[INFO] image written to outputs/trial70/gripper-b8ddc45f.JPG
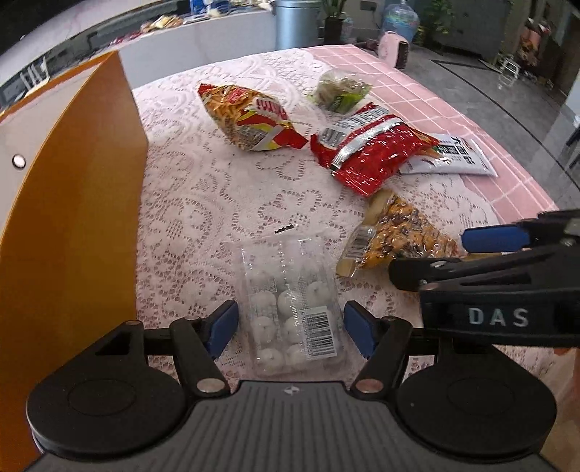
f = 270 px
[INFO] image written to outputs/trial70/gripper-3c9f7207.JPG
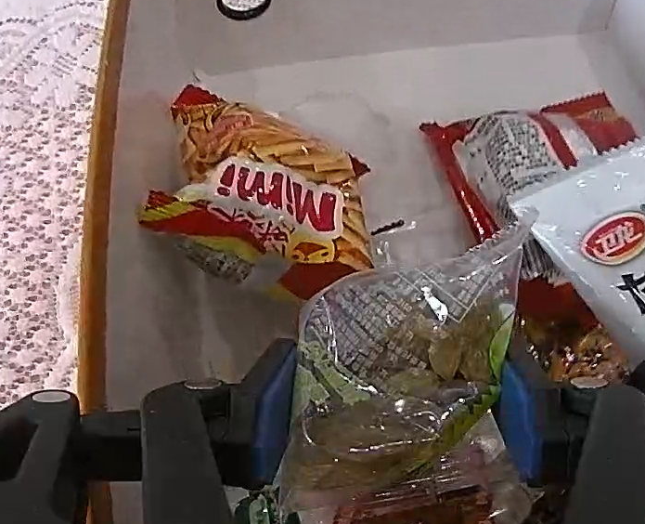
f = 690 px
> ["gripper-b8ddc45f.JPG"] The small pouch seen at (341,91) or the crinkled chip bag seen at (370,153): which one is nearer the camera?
The crinkled chip bag
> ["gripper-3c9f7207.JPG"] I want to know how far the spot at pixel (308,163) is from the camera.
0.216 m
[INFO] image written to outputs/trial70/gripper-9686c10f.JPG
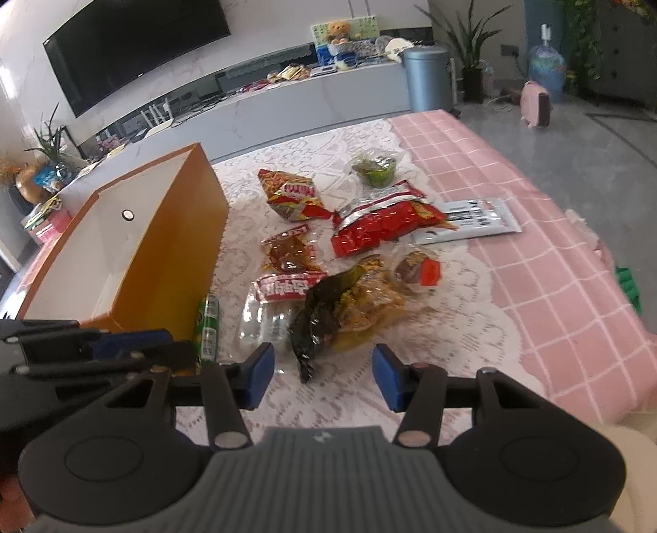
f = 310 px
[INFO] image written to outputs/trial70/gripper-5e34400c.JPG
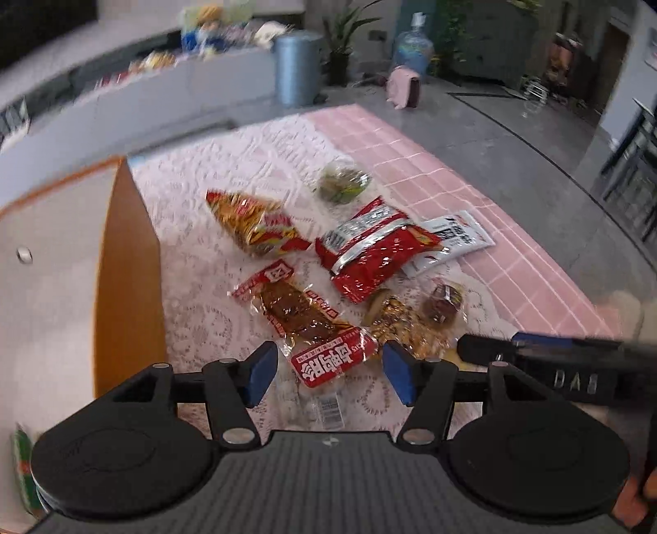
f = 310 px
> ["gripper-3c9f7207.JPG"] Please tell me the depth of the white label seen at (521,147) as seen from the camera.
0.246 m
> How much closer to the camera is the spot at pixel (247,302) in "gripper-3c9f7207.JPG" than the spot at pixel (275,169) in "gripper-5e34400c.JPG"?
0.133 m
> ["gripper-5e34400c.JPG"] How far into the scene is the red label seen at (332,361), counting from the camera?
0.215 m
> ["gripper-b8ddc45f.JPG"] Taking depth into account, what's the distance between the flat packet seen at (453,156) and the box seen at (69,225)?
0.315 m
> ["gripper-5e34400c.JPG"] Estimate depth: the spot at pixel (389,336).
0.236 m
